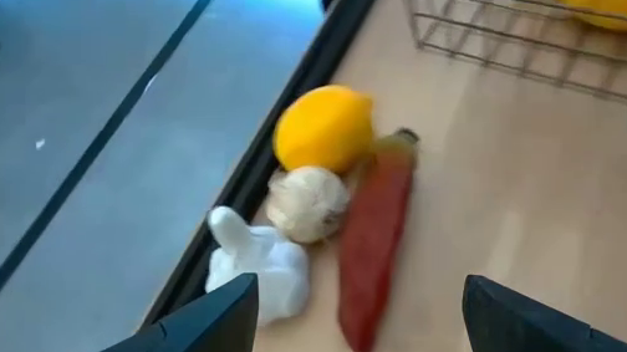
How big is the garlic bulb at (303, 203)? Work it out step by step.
True span ≈ 4.4 cm
Edge pixels: (269, 197), (345, 211)
Apparent span = √((345 - 269)² + (211 - 197)²) = 77 px
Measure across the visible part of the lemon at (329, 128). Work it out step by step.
True span ≈ 6.1 cm
Edge pixels: (276, 124), (374, 132)
Apparent span = √((374 - 276)² + (132 - 124)²) = 98 px
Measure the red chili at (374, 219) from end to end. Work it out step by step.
True span ≈ 12.2 cm
Edge pixels: (347, 342), (393, 134)
Apparent span = √((393 - 347)² + (342 - 134)²) = 213 px
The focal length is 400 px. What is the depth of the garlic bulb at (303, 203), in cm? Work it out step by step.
Distance from the camera = focal length · true span / apparent span = 400 · 4.4 / 77 = 22.9 cm
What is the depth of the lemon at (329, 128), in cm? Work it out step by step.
Distance from the camera = focal length · true span / apparent span = 400 · 6.1 / 98 = 24.9 cm
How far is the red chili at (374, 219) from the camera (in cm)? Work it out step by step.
Distance from the camera = focal length · true span / apparent span = 400 · 12.2 / 213 = 22.9 cm
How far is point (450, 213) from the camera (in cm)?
24.1
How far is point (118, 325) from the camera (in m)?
1.23
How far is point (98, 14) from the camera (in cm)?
198.7
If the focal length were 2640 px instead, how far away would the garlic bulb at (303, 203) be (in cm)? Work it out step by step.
Distance from the camera = focal length · true span / apparent span = 2640 · 4.4 / 77 = 150.9 cm
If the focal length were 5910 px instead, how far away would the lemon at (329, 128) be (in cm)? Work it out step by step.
Distance from the camera = focal length · true span / apparent span = 5910 · 6.1 / 98 = 367.9 cm
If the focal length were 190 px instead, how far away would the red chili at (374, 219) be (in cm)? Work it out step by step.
Distance from the camera = focal length · true span / apparent span = 190 · 12.2 / 213 = 10.9 cm
